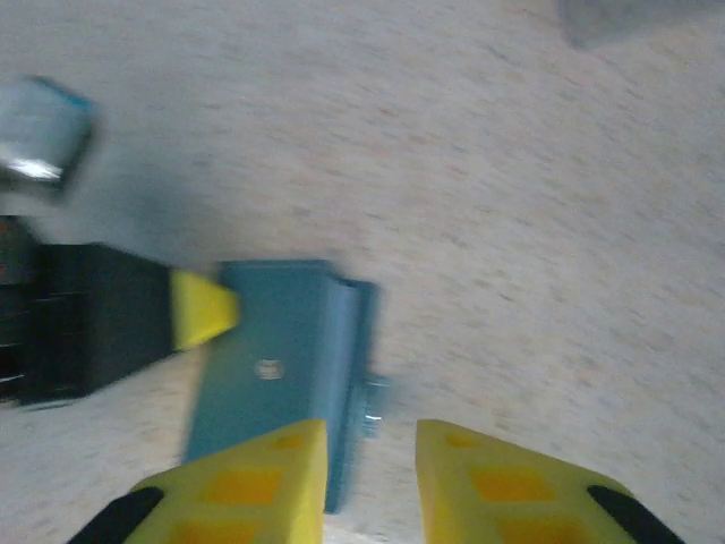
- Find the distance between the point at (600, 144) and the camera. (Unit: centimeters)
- 19.2 centimeters or so.
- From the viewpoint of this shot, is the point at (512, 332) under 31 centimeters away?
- Yes.
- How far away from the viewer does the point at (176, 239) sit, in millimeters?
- Its depth is about 246 millimeters.
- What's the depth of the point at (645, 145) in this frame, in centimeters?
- It's roughly 18.7 centimeters from the lens.
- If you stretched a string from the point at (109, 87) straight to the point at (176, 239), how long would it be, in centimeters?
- 12.1 centimeters or so.
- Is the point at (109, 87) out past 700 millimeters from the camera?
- No.
